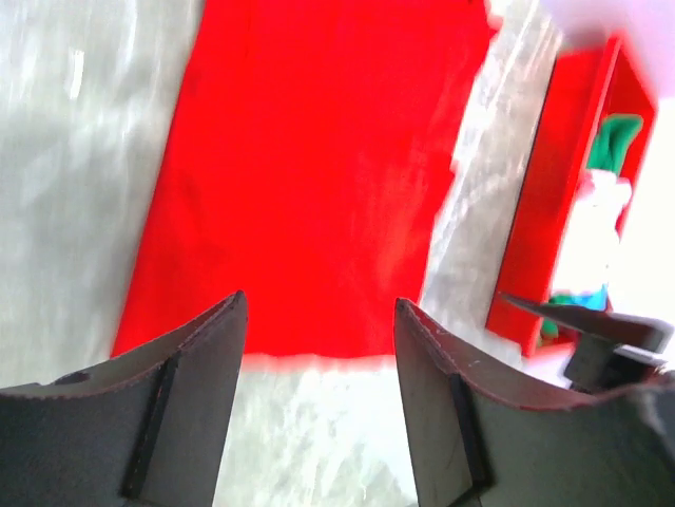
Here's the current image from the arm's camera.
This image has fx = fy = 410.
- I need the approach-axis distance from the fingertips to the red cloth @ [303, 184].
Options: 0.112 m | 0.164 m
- 0.164 m
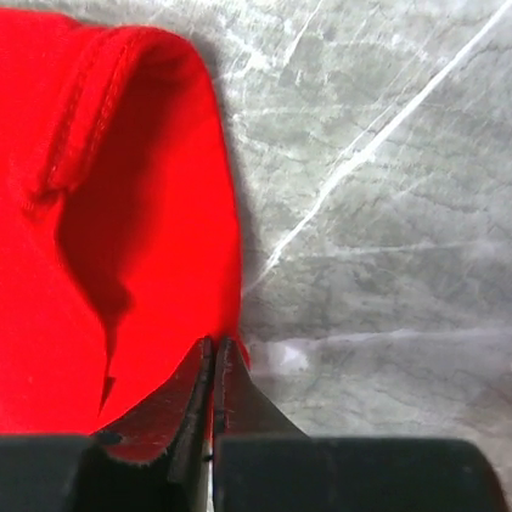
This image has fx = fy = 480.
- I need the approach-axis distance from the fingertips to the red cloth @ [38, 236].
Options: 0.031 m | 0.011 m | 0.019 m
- 0.031 m
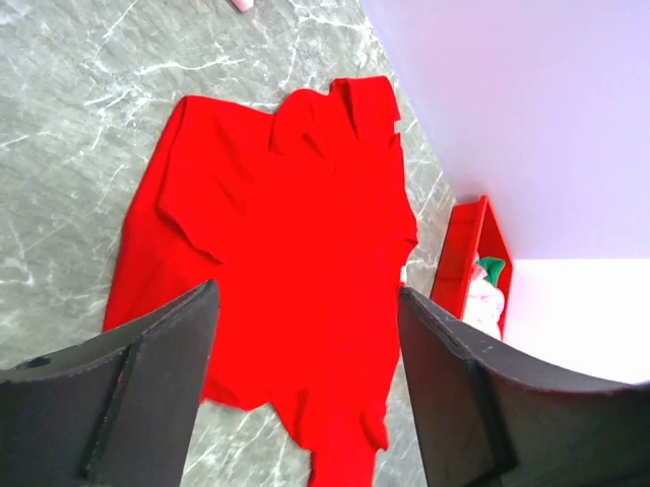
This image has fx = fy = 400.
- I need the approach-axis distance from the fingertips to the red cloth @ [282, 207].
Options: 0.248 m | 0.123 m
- 0.248 m
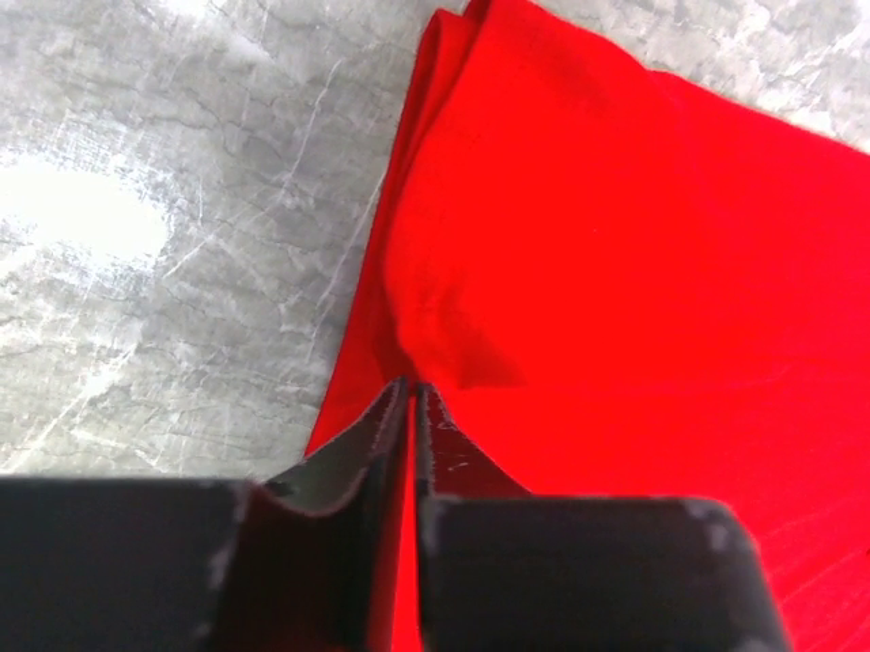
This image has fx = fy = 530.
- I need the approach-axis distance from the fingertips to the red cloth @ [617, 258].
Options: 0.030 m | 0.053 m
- 0.053 m
